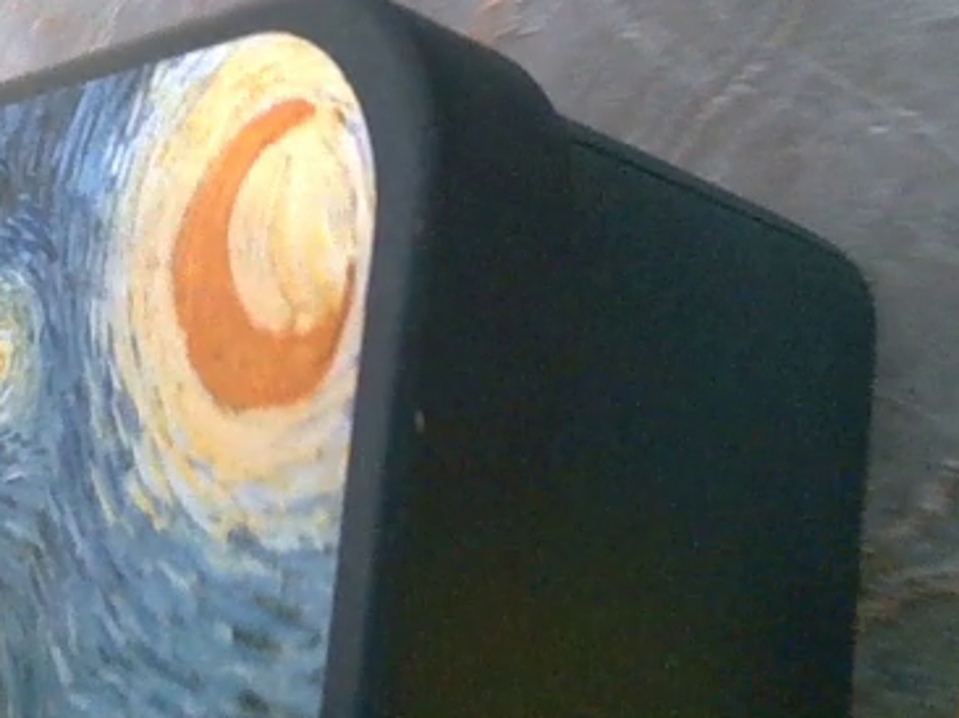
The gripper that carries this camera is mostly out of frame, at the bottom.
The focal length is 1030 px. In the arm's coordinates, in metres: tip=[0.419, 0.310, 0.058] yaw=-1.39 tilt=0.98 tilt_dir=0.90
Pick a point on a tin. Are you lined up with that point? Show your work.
Tin: at (596, 548)
Where the gripper would land if lowered vertically: (452, 688)
Offset right in the picture ~ 0.023 m
Offset up in the picture ~ 0.012 m
Picture right, in the arm's axes = (cos(yaw), sin(yaw)) = (cos(-1.39), sin(-1.39)) = (0.180, -0.984)
Picture up, in the arm's axes = (-sin(yaw), cos(yaw)) = (0.984, 0.180)
Move = offset right * picture right + offset up * picture up = 0.023 * (0.180, -0.984) + 0.012 * (0.984, 0.180) = (0.016, -0.020) m
New position = tip + move = (0.419, 0.310) + (0.016, -0.020) = (0.435, 0.290) m
Distance to move = sqrt(0.016**2 + (-0.020)**2) = 0.026 m
Lined up (within 0.02 m)? 0.026 >= 0.02, so no
